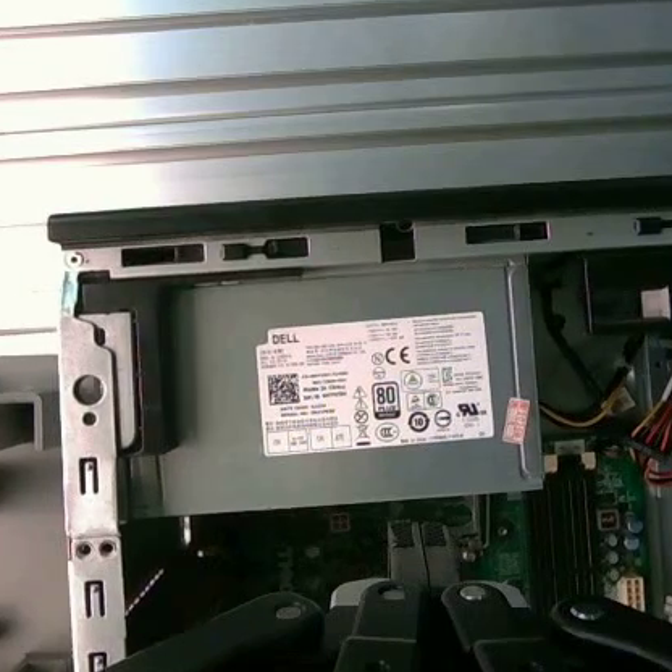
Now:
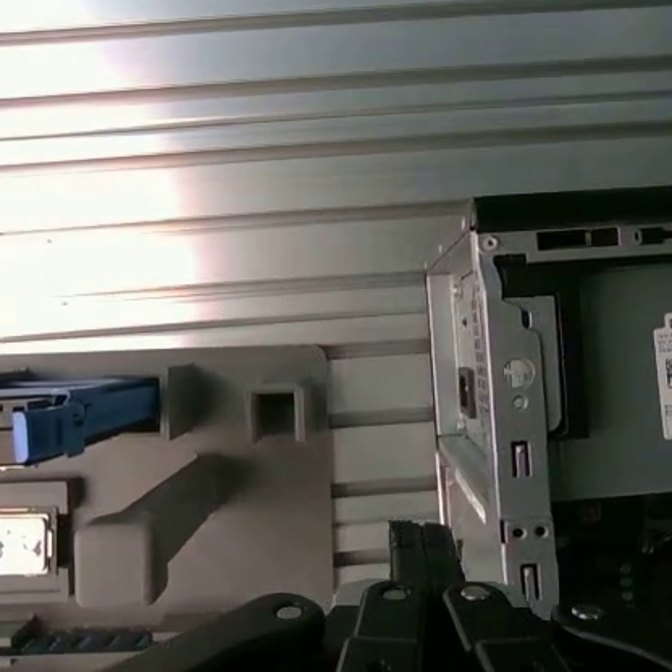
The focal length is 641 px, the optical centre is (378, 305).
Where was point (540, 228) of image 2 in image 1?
[124, 244]
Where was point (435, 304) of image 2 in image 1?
hidden
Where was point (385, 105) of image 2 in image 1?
[158, 114]
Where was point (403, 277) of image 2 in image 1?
hidden
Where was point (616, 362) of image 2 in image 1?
[216, 378]
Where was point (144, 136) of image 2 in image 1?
out of view
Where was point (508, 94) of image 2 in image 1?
[282, 102]
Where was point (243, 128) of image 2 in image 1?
[16, 137]
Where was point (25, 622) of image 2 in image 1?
out of view
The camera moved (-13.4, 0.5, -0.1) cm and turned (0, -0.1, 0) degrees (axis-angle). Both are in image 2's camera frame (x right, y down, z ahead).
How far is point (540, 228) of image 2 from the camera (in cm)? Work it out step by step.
Match in image 1: (124, 244)
Lens distortion: small
With the camera's turn undone = (124, 244) rotated by (0, 0.1, 0) degrees = (125, 244)
Disparity in x = 125 - 540 = -415 px
Pixels from centre = 125 - 378 = -253 px
Depth = (focal length × move right - pixels from centre × move ahead) / disparity = (641 × (-13.4) - (-253) × (-0.1)) / (-415) = (-8589.4 - 25.3) / (-415) = -8614.7 / (-415) = 20.8 cm
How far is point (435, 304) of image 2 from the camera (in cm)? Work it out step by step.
Match in image 1: hidden, so can't triangulate
Estimated depth ≈ 36.4 cm
